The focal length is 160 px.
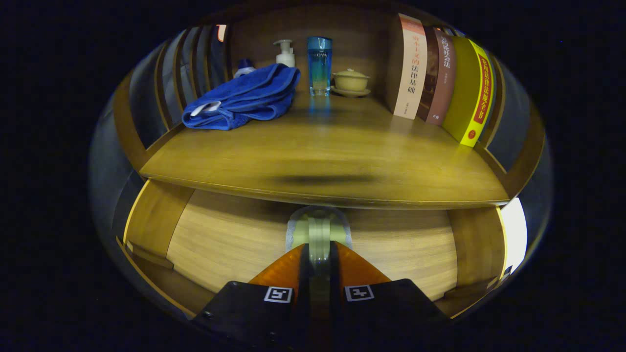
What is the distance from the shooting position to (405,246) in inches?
7.12

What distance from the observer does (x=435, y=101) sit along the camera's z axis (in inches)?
7.26

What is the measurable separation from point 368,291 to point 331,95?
38.5 centimetres

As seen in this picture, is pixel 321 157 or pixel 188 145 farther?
pixel 188 145

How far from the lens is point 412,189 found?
110 mm

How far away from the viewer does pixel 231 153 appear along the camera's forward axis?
0.15 metres

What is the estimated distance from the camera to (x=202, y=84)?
0.23 m

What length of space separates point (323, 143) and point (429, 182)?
0.11 m

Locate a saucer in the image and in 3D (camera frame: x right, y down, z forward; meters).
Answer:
[351, 94], at (0.074, -0.217, 0.289)

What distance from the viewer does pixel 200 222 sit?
208 mm

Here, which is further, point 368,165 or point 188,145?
point 188,145

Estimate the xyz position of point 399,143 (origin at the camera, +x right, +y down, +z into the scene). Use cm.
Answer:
(9.3, -5.0, 15.9)

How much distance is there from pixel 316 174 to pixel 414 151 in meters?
0.11

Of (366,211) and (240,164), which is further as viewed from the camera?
(366,211)

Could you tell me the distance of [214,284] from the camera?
142 millimetres

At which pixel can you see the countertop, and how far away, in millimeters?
(332, 166), 129 millimeters

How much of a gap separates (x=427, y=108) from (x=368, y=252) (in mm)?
289

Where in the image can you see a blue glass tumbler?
(319,66)

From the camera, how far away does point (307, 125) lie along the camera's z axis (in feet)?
0.62

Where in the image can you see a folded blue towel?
(245,98)

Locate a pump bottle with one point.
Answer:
(285, 53)

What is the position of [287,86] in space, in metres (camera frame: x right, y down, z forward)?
(-0.043, -0.160, 0.190)
